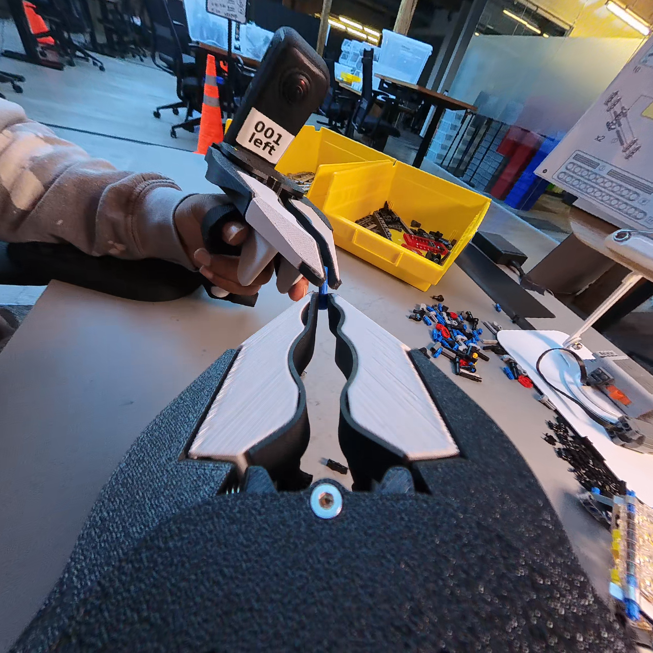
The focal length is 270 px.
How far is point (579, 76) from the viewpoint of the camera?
3.37m

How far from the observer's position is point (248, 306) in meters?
0.30

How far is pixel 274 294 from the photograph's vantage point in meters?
0.33

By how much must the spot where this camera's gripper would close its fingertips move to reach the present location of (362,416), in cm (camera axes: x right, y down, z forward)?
(1.0, 3.8, -7.9)

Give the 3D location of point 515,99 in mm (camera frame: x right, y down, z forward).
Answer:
(2793, -3356, 4050)

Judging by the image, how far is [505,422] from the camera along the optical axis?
276 mm

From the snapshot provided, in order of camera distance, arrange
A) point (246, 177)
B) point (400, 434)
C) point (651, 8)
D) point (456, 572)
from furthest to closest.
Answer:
point (651, 8) > point (246, 177) > point (400, 434) > point (456, 572)

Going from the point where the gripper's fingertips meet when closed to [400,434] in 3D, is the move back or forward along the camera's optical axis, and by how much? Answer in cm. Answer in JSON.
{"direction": "back", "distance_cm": 8.4}

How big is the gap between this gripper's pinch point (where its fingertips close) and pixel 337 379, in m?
0.13

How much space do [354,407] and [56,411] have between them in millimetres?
223

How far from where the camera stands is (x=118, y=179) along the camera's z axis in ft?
0.82

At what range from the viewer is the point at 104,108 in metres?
2.75

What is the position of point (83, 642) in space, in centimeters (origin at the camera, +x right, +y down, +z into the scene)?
(-3.3, 4.3, 3.7)

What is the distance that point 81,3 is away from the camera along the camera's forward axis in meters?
3.61

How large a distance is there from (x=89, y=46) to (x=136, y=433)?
22.872ft

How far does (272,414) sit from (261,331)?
0.04m

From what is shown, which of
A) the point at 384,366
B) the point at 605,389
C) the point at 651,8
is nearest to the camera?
the point at 384,366

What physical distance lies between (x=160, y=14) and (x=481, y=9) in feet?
16.88

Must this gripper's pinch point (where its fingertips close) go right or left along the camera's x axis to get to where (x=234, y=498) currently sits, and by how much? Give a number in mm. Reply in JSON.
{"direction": "left", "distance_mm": 17}

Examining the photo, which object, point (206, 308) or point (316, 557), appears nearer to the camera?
point (316, 557)

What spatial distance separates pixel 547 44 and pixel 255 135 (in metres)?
5.82

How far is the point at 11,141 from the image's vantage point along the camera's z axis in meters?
0.24

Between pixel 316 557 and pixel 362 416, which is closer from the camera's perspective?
pixel 316 557

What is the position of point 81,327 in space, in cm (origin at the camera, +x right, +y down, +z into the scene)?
(-21.0, 0.1, 23.5)

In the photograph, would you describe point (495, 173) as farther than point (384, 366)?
Yes

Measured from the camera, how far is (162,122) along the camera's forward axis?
288.7cm

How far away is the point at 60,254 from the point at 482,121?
20.837 ft
